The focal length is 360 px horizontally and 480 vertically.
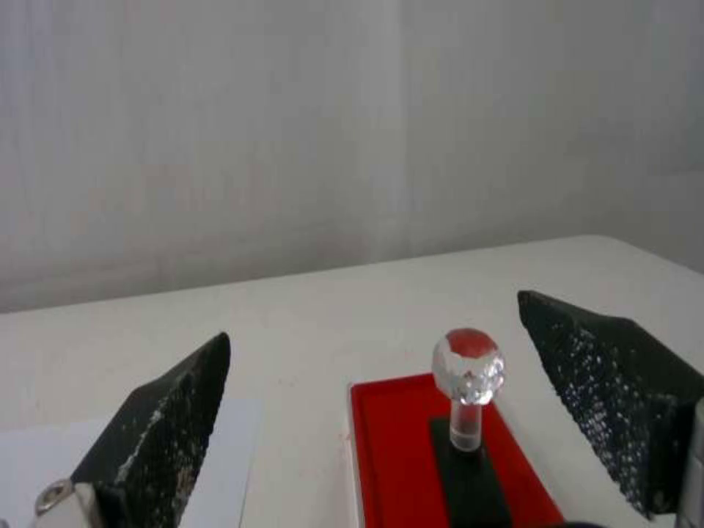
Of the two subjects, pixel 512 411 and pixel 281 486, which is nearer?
pixel 281 486

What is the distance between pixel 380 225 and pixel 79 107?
0.379 metres

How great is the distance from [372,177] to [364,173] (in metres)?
0.011

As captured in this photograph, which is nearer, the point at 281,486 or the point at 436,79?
the point at 281,486

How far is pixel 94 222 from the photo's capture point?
17.47 inches

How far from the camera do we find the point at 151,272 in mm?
464

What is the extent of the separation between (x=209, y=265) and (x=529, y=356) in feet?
1.262

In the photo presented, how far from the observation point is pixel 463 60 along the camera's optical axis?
44.3 centimetres

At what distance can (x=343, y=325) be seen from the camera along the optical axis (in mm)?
350

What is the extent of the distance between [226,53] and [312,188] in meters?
0.155

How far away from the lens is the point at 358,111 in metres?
0.445

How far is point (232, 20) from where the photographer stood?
410 mm

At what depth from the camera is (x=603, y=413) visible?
0.284 ft

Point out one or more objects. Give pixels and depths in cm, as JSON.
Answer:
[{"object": "stamp", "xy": [467, 393], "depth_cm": 15.8}]

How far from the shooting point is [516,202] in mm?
492

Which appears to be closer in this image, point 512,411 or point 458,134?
point 512,411

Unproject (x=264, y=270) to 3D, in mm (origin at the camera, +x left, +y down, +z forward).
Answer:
(119, 4, 480)

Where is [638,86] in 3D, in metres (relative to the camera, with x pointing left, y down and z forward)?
(-0.381, -0.181, 0.468)
